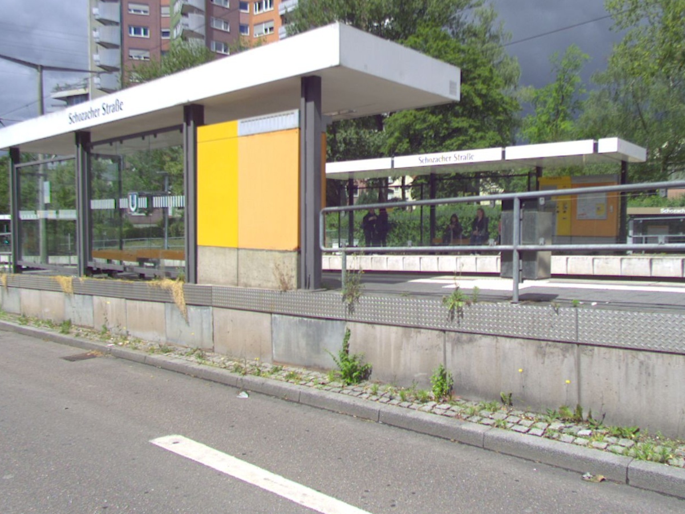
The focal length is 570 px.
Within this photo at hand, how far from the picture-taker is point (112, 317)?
9.39 metres

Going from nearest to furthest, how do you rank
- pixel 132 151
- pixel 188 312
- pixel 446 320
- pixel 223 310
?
pixel 446 320 < pixel 223 310 < pixel 188 312 < pixel 132 151

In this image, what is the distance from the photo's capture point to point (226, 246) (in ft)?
23.9

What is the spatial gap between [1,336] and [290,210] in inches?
278

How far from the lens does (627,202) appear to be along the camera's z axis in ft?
46.7

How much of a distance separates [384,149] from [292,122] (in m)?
30.6

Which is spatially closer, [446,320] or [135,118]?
[446,320]

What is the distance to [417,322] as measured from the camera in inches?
204

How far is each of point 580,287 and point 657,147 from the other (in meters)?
29.5

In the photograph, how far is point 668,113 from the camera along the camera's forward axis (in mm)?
35669

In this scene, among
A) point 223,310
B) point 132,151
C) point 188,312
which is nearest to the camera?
point 223,310

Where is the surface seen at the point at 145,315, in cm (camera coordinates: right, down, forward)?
(-295, 85, 867)

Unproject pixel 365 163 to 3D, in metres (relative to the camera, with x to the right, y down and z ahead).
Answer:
(0.71, -2.79, 17.36)

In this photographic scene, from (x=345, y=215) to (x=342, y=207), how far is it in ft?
0.31

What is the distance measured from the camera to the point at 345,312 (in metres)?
5.84

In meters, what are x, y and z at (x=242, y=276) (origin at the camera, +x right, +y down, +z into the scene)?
(-1.23, 0.23, 7.09)

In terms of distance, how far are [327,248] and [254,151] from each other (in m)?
1.61

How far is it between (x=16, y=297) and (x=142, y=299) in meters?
5.65

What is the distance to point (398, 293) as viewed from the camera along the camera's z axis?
5787 mm

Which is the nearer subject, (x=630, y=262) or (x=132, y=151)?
(x=630, y=262)

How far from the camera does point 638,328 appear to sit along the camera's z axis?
393 cm

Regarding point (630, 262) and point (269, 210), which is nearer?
point (269, 210)

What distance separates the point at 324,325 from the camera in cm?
605
